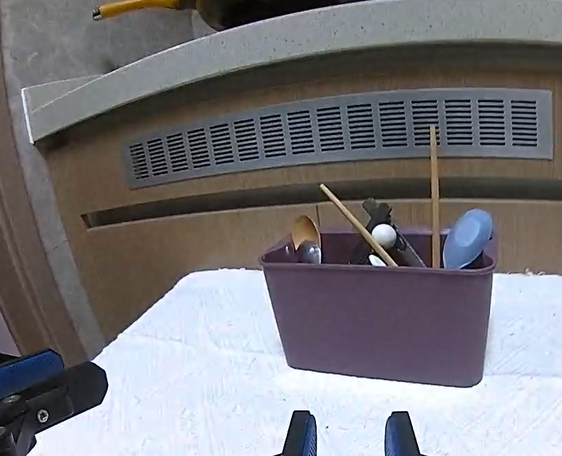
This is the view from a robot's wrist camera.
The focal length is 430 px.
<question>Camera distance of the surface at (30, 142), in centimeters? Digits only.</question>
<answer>67.8</answer>
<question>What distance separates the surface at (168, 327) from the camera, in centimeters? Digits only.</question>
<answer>50.0</answer>
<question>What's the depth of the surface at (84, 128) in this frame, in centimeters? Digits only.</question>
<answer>65.6</answer>
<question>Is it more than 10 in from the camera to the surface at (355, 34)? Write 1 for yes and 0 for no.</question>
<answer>1</answer>
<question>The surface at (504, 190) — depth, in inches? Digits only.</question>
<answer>17.9</answer>
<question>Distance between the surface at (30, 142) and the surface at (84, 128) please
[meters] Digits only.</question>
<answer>0.131</answer>
